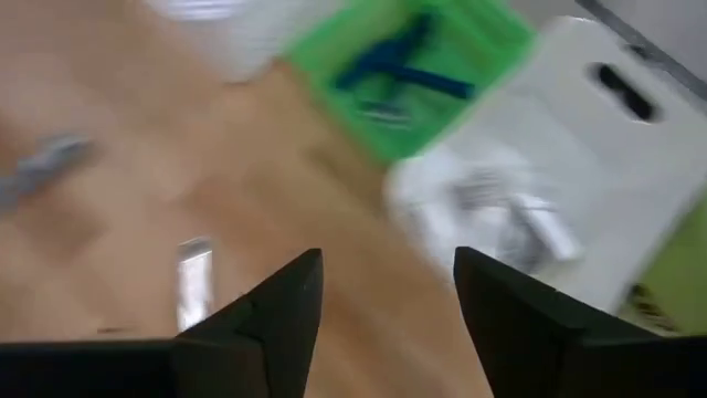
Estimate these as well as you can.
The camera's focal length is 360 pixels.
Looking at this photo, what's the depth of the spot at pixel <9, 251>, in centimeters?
about 23.9 cm

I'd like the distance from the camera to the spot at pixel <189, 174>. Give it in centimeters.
about 26.6 cm

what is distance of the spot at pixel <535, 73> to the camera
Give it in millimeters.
about 287 mm

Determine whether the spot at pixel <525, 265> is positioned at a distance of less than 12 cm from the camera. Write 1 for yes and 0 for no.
0

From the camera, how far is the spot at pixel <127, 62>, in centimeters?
about 28.2 cm

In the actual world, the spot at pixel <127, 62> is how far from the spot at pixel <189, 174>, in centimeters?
about 10.8 cm

